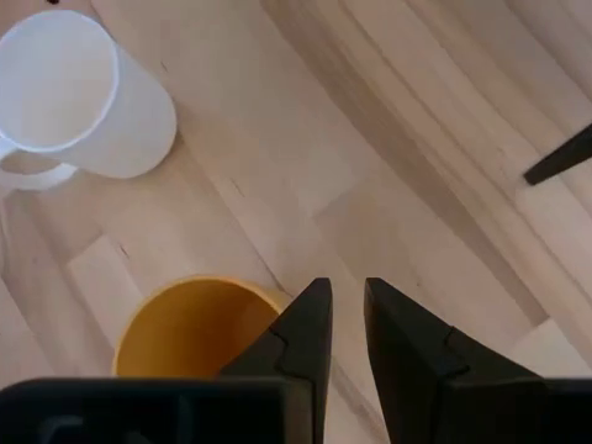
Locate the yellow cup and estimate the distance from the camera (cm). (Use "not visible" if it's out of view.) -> (189, 326), 22.6 centimeters
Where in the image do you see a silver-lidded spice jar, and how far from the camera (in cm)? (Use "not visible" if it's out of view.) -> not visible
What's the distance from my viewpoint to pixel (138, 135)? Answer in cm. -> 27.0 centimeters
